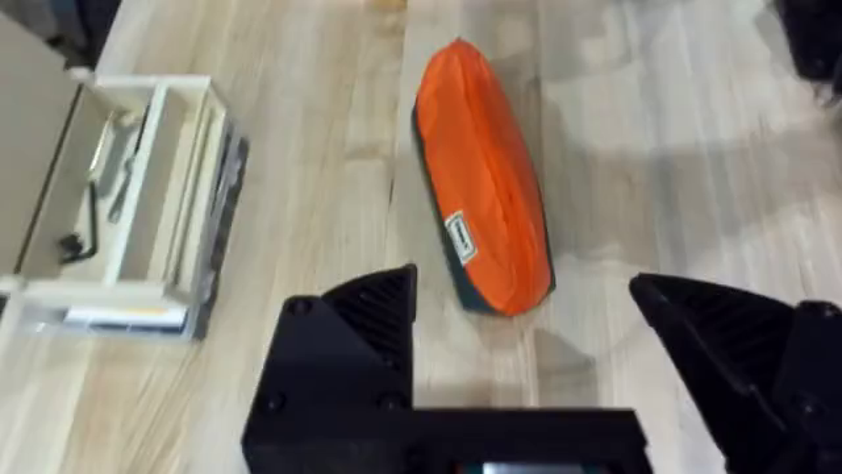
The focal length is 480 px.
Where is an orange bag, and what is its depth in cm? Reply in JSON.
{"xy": [478, 163], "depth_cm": 32.7}
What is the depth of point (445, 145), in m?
0.358
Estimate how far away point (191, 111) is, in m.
0.395
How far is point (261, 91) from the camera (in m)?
0.465
